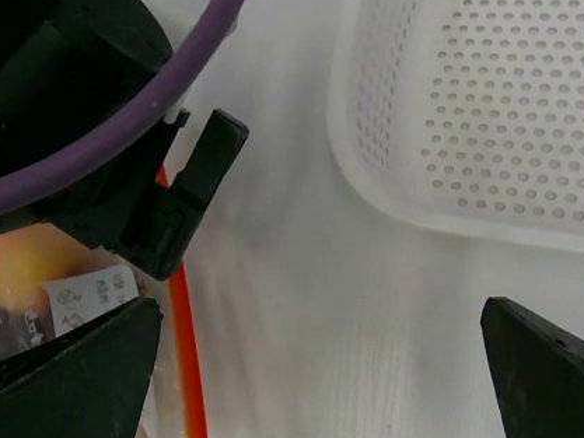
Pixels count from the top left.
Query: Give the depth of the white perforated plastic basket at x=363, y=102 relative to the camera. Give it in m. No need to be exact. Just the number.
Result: 0.33
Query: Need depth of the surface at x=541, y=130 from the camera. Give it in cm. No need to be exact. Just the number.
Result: 35
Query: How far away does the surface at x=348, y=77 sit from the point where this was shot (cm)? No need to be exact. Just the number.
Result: 31
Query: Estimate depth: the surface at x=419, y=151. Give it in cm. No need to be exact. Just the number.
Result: 37
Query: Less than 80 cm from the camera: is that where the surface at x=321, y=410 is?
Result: Yes
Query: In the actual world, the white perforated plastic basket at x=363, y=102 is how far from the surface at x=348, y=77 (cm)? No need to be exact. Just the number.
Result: 2
